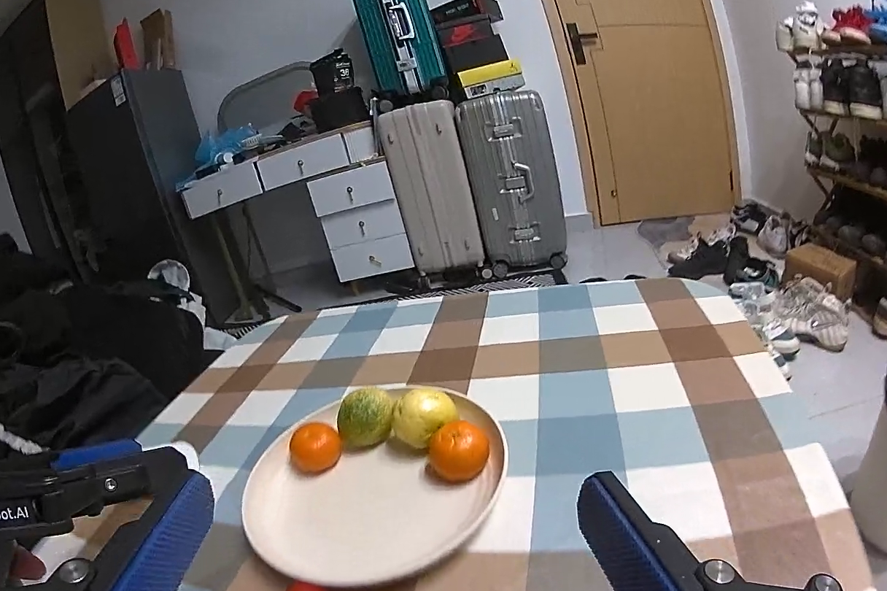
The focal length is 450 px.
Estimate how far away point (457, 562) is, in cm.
25.2
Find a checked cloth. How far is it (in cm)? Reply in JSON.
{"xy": [631, 360], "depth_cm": 37.9}
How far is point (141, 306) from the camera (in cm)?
80.9
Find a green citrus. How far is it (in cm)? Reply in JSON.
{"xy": [366, 416], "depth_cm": 34.9}
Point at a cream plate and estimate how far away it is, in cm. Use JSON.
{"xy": [303, 535], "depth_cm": 29.7}
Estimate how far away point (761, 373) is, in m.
0.301
